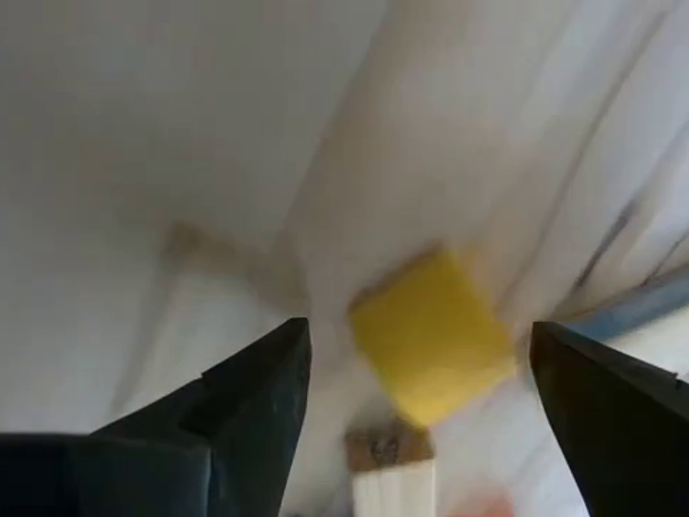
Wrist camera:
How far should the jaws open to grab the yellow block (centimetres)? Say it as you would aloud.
three centimetres

